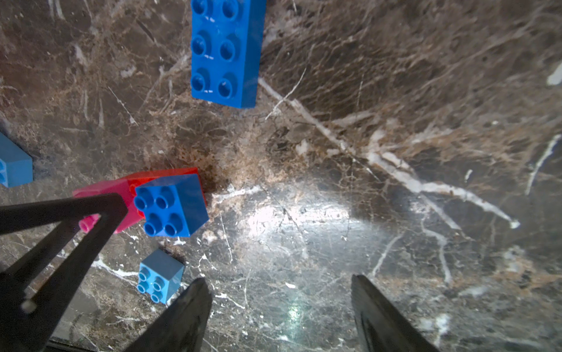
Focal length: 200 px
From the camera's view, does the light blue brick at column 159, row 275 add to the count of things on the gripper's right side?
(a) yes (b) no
(b) no
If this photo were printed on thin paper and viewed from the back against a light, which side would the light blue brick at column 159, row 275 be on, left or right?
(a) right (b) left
(a) right
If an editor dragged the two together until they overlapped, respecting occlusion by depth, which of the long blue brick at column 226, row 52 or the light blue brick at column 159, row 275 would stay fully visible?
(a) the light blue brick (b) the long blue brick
(b) the long blue brick
